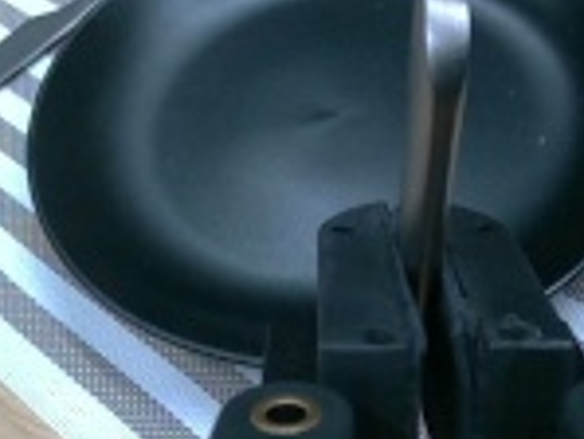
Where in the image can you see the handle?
(437, 99)

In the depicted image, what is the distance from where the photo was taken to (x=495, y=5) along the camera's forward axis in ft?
1.042

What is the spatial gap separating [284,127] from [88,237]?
0.080 metres

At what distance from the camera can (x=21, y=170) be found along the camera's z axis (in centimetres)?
32.2

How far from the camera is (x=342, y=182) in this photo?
0.286 meters

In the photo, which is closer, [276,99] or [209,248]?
[209,248]

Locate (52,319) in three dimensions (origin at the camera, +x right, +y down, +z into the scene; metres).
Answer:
(-0.077, 0.033, 0.281)

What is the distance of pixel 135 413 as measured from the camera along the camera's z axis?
0.257 metres

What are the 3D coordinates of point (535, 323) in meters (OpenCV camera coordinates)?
(0.023, 0.010, 0.079)

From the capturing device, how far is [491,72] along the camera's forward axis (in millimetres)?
304

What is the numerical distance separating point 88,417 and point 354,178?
114mm

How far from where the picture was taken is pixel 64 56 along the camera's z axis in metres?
0.314

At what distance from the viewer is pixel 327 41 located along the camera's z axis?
326 mm

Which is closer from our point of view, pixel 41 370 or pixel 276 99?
pixel 41 370

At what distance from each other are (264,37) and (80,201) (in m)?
0.101

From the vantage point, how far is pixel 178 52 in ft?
1.085

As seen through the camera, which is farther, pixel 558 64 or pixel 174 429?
pixel 558 64

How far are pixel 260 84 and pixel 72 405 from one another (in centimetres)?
13.3
